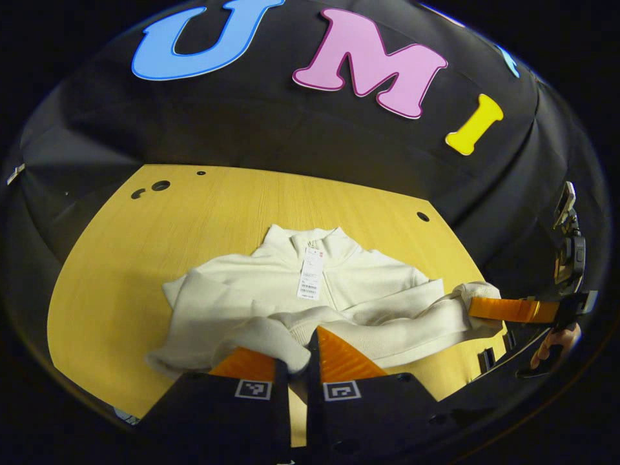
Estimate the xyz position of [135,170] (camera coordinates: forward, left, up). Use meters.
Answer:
(0.459, 0.558, 0.232)

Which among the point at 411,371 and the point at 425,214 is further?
the point at 425,214

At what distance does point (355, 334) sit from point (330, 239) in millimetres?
300

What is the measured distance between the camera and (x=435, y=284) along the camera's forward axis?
355 mm

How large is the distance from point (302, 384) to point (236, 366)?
3.5 centimetres

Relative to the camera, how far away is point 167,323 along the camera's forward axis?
22.8 centimetres

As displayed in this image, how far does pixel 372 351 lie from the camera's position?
0.13 m

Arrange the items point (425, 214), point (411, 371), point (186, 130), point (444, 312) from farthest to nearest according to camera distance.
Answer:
point (425, 214)
point (186, 130)
point (411, 371)
point (444, 312)

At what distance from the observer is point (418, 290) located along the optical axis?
353 mm

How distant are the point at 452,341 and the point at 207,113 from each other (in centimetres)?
64.2

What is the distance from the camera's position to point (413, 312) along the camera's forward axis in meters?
0.32

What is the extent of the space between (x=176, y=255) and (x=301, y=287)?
9.49 inches

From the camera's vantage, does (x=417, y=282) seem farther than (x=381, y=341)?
Yes

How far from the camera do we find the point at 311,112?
41.1 cm

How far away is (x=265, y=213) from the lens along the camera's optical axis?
0.47m

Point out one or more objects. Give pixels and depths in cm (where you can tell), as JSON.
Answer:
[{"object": "bench", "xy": [101, 284]}, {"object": "cream garment", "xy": [301, 290], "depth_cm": 33.6}]

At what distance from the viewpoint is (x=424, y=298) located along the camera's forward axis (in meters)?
0.34

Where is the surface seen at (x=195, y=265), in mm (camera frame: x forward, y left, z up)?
(325, 204, -66)
